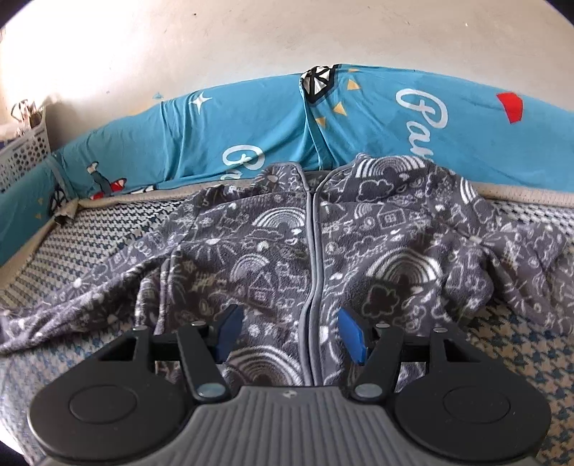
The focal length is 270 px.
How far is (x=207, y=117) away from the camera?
1.296 ft

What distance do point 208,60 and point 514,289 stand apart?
584 millimetres

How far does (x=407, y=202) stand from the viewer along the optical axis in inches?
11.10

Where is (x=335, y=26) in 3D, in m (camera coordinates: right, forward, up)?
(0.080, 0.336, 0.380)

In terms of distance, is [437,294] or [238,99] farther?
[238,99]

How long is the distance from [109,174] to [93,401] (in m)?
0.603

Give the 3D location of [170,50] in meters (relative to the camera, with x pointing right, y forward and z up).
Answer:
(-0.238, 0.392, 0.403)

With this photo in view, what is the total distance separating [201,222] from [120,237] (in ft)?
0.597

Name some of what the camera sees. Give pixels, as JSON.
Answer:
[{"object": "blue-and-cream houndstooth woven sheet", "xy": [520, 344]}]

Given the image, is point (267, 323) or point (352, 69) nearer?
point (267, 323)

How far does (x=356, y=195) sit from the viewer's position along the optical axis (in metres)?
0.308

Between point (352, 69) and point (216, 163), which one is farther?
point (216, 163)

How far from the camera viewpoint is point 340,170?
36.0cm

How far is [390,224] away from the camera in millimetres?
265

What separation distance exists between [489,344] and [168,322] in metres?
0.286

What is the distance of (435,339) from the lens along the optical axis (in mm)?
74

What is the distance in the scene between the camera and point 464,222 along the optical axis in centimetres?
25.4

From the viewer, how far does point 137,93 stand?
460mm
